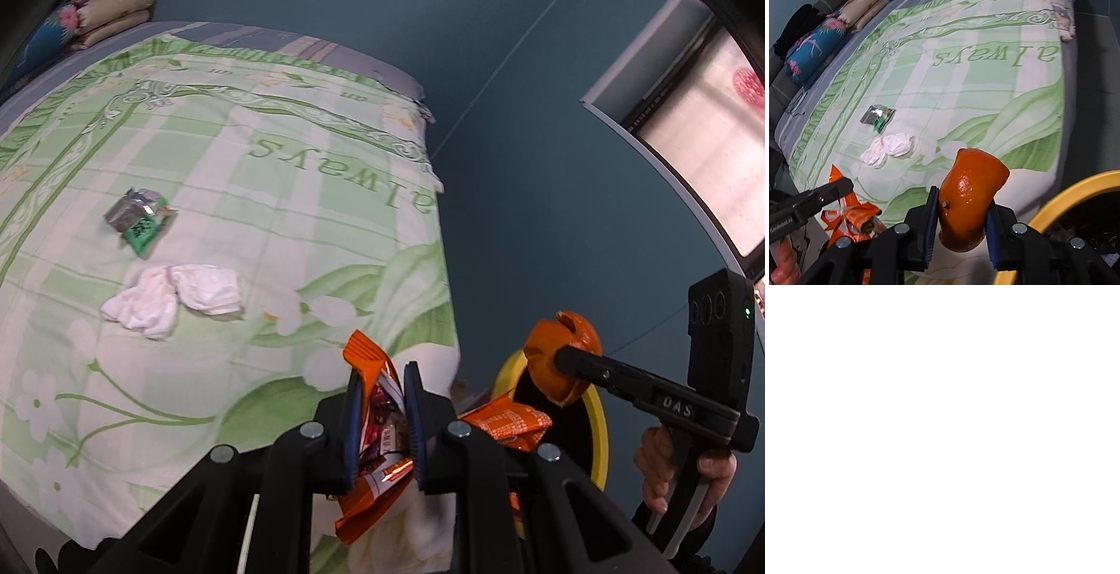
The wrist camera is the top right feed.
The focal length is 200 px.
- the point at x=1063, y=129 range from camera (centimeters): 28.8
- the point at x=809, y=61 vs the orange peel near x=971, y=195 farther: point at x=809, y=61
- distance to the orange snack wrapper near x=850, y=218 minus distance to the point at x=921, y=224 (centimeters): 6.8
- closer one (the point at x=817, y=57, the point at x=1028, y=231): point at x=1028, y=231
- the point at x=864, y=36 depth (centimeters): 124.3
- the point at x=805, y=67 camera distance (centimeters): 116.9
